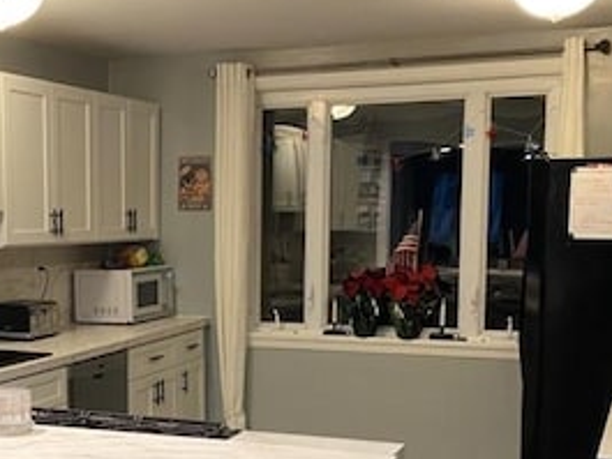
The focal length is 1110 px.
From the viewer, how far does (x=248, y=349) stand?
6029 millimetres

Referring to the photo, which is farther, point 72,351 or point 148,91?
point 148,91

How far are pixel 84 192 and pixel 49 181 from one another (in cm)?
35

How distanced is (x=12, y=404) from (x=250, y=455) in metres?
0.62

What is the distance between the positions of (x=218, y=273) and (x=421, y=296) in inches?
42.0

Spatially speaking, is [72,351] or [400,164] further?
[400,164]

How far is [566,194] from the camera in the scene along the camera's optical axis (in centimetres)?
460

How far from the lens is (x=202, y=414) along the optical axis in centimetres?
602

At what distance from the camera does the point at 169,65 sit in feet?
20.0

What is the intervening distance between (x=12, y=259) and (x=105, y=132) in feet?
2.63

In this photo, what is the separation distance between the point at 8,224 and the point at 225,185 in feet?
4.84

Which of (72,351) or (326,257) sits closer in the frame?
(72,351)

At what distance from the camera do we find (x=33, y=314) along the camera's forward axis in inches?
195

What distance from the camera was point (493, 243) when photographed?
5.78 m

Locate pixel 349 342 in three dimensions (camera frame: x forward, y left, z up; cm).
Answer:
(587, -23, -59)

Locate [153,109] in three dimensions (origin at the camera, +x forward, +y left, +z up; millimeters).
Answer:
(6052, 827, 646)

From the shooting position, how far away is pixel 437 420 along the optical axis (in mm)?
5702

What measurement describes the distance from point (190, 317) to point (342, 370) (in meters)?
0.89

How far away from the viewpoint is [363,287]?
19.4 feet

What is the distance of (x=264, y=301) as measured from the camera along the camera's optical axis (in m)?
6.20

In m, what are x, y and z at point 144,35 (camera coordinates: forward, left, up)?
(5.39, 0.78, 0.92)
